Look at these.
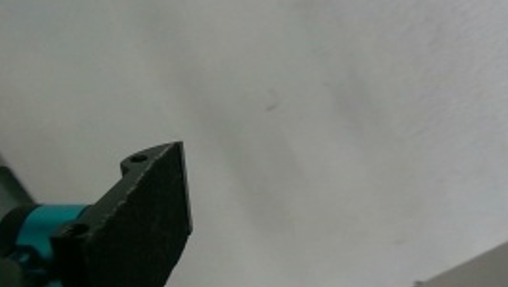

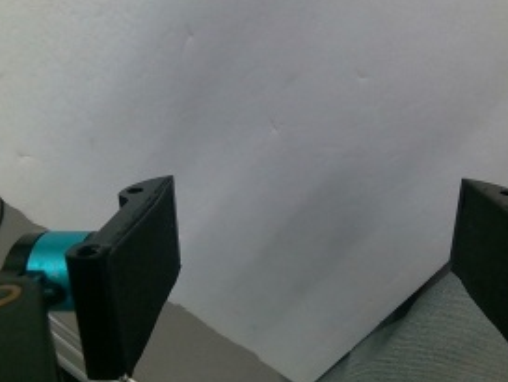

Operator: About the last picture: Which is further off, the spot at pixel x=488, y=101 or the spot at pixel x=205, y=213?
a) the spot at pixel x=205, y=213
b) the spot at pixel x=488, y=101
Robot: a)
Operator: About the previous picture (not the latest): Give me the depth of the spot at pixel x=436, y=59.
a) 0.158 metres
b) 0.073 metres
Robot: a)
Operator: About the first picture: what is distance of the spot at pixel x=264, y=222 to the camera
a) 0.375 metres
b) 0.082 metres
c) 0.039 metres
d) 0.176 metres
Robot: d)
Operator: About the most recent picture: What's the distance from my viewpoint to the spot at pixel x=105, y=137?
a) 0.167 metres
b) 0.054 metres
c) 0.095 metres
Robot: a)
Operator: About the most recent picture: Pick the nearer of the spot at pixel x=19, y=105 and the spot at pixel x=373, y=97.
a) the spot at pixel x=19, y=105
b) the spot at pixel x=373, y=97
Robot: b)
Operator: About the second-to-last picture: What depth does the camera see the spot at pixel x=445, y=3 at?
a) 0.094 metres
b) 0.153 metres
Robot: b)
